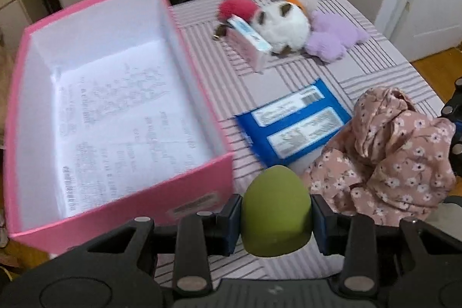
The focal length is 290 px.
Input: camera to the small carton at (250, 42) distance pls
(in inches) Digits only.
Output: 14.3
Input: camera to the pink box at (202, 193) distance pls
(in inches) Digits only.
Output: 9.2
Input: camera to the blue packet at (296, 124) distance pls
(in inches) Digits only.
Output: 13.1
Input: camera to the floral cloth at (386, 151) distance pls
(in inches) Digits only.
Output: 5.6
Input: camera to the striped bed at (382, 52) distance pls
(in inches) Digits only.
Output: 17.6
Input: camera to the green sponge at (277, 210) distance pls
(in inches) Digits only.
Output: 5.3
